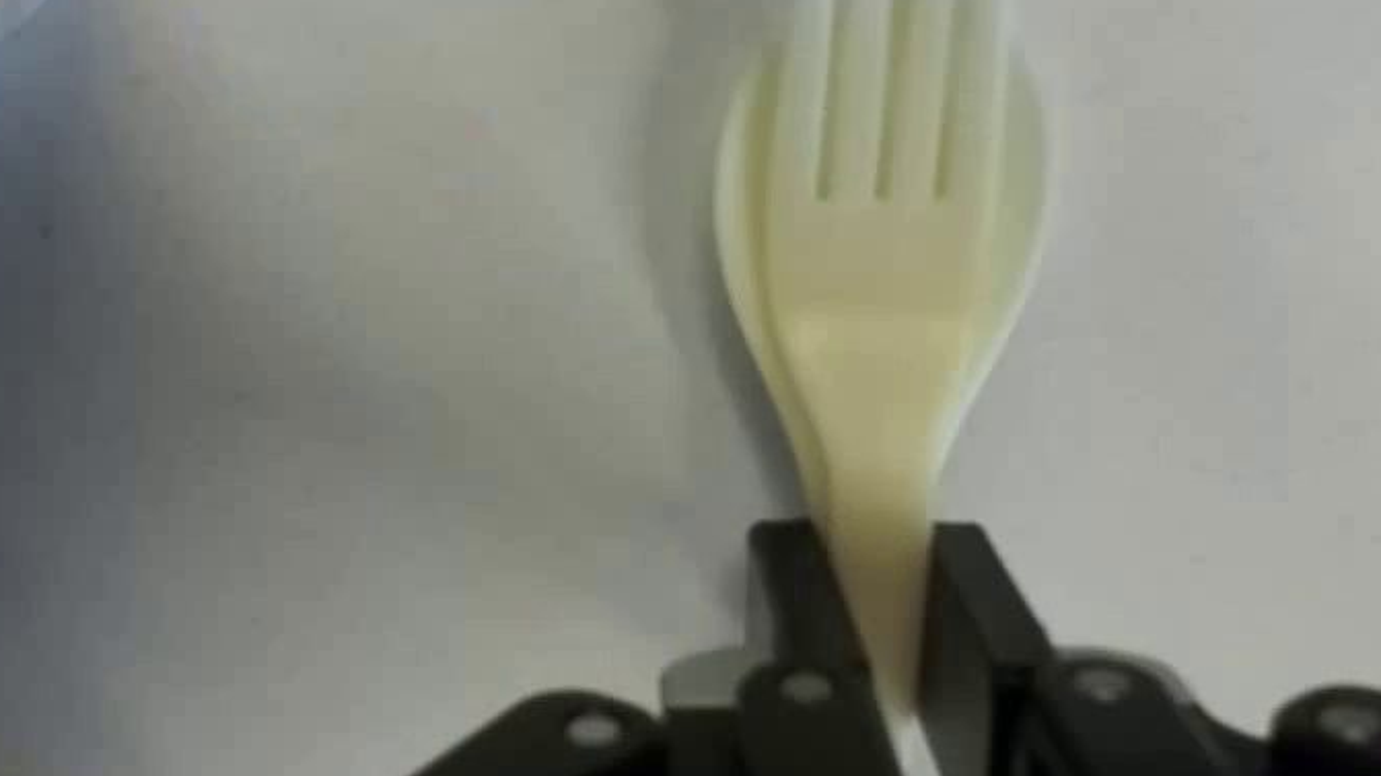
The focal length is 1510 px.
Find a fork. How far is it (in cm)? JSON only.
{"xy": [894, 293], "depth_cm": 16.4}
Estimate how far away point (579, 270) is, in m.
0.17
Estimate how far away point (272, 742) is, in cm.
18.9
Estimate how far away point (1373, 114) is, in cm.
16.7
